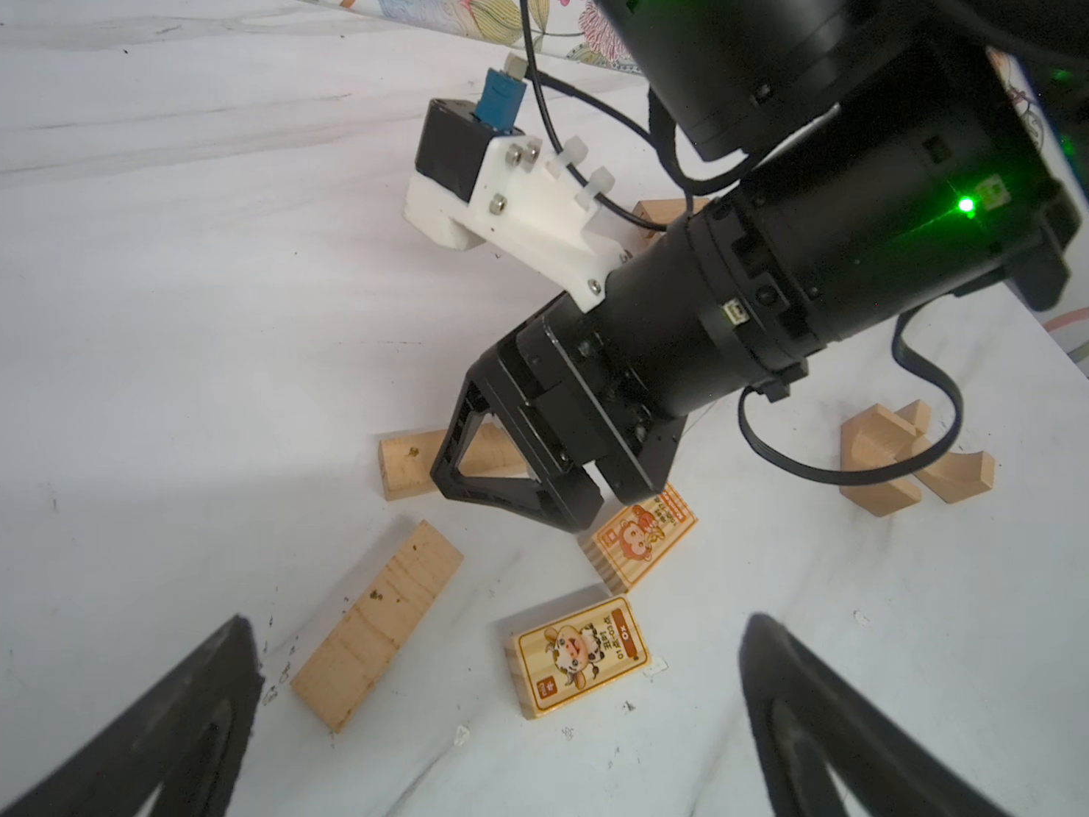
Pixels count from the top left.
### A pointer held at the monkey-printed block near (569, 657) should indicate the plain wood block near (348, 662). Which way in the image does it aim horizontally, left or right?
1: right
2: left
2

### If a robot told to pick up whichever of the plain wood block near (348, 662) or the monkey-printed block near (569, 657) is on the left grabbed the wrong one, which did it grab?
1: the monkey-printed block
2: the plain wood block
1

